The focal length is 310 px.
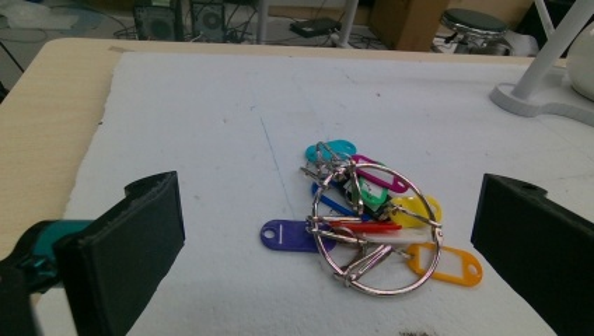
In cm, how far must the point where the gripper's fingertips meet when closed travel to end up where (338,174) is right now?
10.2

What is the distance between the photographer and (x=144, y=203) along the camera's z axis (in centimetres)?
7.1

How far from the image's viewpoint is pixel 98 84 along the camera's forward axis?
1.040 ft

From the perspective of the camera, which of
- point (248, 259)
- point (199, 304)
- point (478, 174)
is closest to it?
point (199, 304)

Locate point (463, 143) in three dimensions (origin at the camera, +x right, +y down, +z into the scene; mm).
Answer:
(167, -25, 305)

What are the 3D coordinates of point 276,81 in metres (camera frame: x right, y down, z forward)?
(-0.023, -0.095, 0.336)

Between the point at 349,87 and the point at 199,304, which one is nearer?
the point at 199,304

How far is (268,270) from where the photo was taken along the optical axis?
176 millimetres

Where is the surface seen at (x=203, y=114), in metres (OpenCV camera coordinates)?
(-0.084, -0.049, 0.274)

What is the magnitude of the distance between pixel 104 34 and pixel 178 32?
2.475ft

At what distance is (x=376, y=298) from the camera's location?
0.569ft

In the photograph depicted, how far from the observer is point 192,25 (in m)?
1.49

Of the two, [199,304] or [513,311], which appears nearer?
[199,304]

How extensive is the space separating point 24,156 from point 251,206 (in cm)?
18.6

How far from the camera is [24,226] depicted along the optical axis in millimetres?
193

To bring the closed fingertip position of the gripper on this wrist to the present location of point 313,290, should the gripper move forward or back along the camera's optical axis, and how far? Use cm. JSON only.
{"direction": "forward", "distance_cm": 5.8}

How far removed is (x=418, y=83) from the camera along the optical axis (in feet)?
1.28

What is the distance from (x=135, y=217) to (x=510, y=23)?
11.517 ft

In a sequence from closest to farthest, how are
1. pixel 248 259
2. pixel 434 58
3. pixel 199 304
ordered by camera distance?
1. pixel 199 304
2. pixel 248 259
3. pixel 434 58

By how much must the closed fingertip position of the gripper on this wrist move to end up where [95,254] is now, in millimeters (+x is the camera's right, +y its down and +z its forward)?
(-46, 8, -60)

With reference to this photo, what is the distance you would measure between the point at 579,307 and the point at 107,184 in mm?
234

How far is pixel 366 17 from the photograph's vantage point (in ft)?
8.47

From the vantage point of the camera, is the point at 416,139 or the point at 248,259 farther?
the point at 416,139

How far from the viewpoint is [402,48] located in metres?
2.24

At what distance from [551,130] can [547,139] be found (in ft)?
0.09

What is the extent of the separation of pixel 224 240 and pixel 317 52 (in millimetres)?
351

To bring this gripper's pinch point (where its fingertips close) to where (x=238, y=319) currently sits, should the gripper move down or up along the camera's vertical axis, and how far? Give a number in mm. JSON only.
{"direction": "down", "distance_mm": 70}
